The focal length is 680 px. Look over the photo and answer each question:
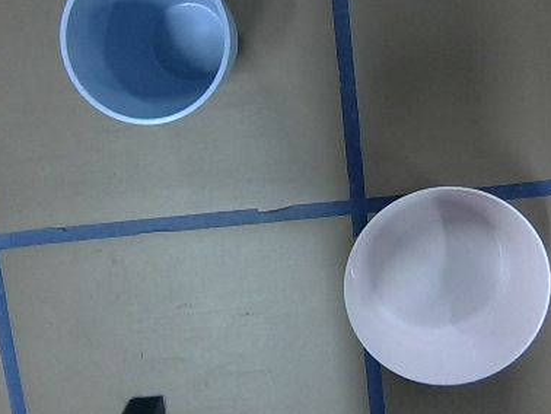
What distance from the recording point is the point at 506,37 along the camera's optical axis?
400 mm

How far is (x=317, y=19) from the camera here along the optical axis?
407 millimetres

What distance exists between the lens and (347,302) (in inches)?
15.94

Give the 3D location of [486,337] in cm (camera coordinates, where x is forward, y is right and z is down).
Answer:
(42.0, 13.1, 8.1)

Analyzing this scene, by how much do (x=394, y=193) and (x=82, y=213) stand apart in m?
0.201

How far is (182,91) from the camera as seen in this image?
15.96 inches

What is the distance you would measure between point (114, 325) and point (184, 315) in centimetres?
4.7

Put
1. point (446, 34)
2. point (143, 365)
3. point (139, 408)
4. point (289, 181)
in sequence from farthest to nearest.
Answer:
point (143, 365) > point (289, 181) > point (446, 34) > point (139, 408)

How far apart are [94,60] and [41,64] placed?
98mm

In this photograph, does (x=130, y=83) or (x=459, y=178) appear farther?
(x=459, y=178)

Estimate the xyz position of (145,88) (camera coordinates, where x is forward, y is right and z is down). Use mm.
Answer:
(383, -73, -67)

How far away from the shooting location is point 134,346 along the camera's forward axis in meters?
0.462

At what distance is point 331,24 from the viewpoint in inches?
16.00

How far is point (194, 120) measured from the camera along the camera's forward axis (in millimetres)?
426

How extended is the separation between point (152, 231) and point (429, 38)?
213 mm

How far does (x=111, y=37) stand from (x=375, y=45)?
0.155 m

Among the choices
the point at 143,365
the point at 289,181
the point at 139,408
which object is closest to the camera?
the point at 139,408

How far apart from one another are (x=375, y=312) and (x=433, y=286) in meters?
0.041

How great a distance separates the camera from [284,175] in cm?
42.9

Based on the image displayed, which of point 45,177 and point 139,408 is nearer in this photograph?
point 139,408

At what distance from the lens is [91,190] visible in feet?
1.446

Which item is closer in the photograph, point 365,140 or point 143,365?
point 365,140

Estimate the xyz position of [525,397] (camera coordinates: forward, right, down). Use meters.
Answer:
(0.451, 0.167, 0.127)
